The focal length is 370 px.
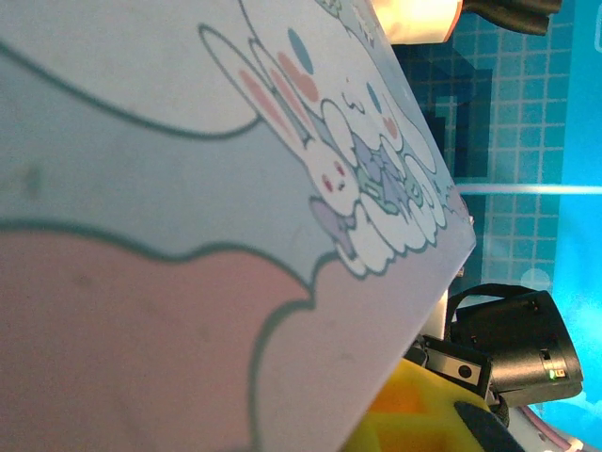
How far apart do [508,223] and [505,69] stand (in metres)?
0.251

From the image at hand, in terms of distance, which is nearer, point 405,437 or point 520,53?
point 405,437

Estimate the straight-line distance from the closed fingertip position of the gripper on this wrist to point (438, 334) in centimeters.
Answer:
12.6

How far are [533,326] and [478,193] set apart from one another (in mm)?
437

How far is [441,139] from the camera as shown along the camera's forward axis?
620mm

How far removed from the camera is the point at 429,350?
0.181 meters

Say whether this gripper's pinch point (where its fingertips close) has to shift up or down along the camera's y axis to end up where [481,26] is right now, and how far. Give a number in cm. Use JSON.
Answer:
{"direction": "up", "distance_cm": 35.7}

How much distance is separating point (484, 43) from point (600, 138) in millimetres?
233

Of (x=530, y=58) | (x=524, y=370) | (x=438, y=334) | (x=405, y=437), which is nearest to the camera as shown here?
(x=405, y=437)

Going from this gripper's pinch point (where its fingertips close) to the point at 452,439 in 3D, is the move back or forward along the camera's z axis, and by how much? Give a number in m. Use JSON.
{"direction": "back", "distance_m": 0.040}

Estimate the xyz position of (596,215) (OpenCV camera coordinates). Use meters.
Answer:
(0.469, -0.016, 0.574)

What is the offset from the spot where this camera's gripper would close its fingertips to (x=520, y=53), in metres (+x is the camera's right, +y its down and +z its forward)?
(0.350, -0.310, 0.486)

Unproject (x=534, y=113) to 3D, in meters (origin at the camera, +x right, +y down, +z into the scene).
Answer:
(0.376, -0.180, 0.582)

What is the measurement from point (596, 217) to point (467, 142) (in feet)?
0.759

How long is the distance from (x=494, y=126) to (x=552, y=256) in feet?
0.766

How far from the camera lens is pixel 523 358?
0.218 m

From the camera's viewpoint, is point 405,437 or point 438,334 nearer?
point 405,437

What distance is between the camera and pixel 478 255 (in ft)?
2.041

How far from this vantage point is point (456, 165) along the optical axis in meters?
0.618

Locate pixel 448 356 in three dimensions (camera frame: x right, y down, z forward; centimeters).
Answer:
(7.3, 6.4, 17.9)

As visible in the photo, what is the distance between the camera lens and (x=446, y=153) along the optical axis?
0.620m

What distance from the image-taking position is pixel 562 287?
23.44 inches

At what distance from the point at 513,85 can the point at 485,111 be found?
0.184 feet

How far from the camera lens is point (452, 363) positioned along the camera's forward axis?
0.178 metres

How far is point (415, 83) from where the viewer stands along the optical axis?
622mm

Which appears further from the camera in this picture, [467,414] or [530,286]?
[530,286]

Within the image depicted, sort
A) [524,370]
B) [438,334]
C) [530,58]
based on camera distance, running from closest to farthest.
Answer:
[438,334] < [524,370] < [530,58]
